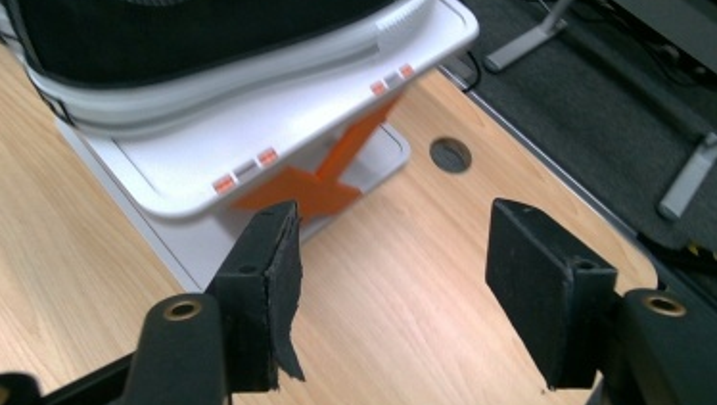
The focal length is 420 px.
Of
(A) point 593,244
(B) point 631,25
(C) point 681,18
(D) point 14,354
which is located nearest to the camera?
(D) point 14,354

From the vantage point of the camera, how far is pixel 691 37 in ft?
4.49

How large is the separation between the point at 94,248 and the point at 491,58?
4.882 ft

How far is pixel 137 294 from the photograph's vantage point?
332 millimetres

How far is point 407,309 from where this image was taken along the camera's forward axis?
1.217 ft

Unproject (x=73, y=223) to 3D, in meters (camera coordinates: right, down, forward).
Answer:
(-0.238, 0.018, 0.347)

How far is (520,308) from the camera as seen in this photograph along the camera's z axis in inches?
3.40

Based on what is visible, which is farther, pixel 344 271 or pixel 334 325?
pixel 344 271

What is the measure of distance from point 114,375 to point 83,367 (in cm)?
30.5

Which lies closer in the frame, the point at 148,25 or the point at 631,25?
the point at 148,25

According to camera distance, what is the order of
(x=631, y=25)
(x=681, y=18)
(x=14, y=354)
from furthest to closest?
1. (x=631, y=25)
2. (x=681, y=18)
3. (x=14, y=354)

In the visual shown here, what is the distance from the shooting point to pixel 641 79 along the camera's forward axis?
5.533 ft

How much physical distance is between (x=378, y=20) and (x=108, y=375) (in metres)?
0.24

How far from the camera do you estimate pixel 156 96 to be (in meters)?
0.20

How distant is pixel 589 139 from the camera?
1.47 meters

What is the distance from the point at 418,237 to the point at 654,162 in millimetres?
1478

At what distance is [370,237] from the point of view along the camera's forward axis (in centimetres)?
39.6

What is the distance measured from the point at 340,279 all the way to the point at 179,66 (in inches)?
8.82

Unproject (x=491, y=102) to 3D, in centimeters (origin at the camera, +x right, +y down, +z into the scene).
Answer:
(46.7, -34.9, 145.6)

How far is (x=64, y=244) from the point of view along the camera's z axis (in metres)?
0.34

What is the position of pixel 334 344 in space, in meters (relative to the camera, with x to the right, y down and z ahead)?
(-0.020, 0.117, 0.345)

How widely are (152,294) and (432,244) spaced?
0.820ft
